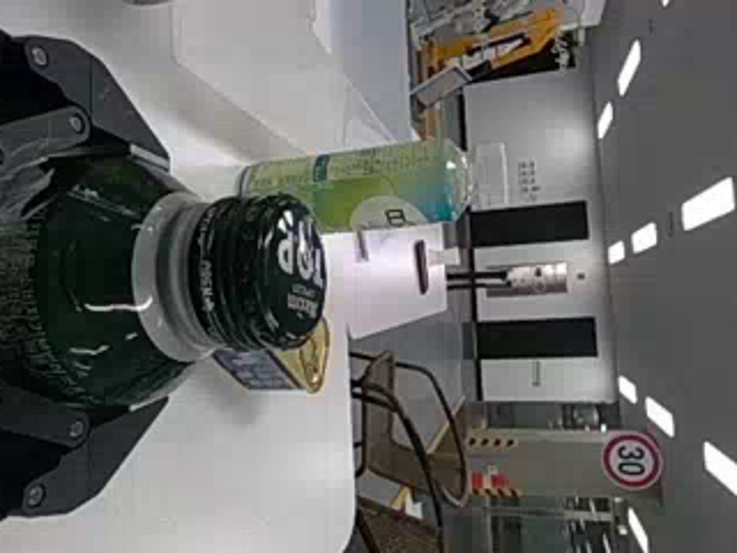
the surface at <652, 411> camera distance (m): 6.927
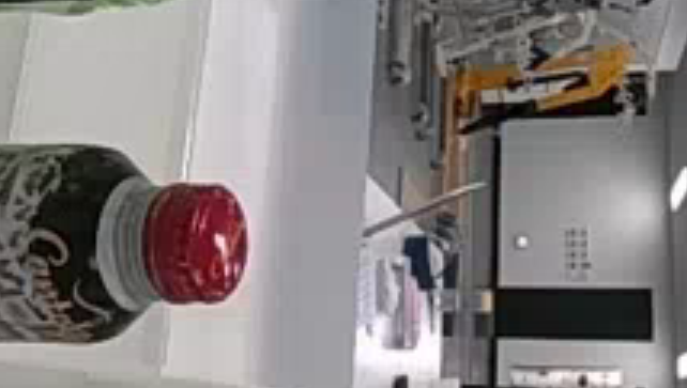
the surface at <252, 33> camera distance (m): 0.574
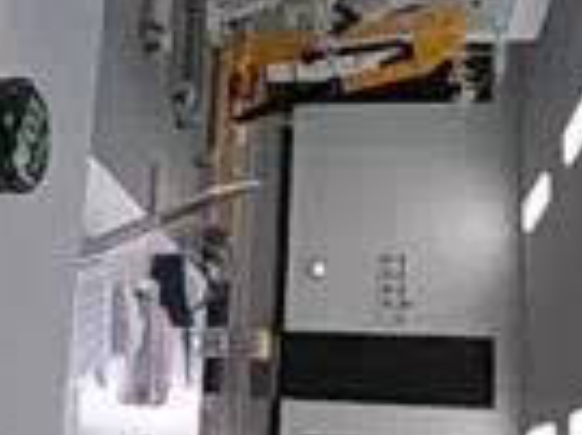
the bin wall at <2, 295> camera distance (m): 0.537
